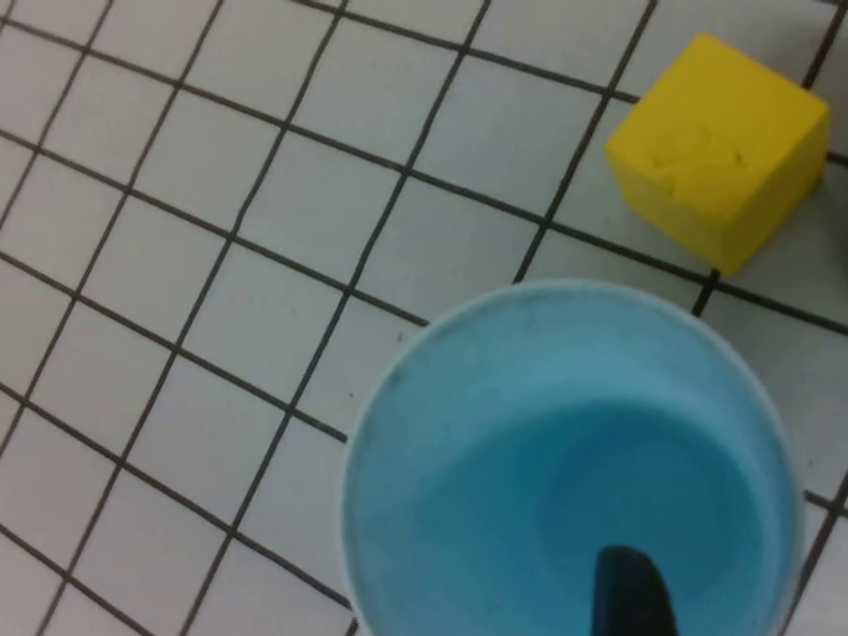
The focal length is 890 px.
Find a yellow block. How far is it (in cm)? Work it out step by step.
Position in the image: (719, 150)
Opposite edges: (658, 225), (780, 76)
Size in pixels = √((780 − 658)² + (225 − 76)²) = 193 px
Physical size ≈ 4.6 cm
Distance = focal length × physical size ÷ size in pixels = 890 × 4.6 ÷ 193 = 21.2 cm
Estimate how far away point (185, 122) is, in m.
0.30
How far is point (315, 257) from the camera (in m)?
0.27
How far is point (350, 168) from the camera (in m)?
0.28
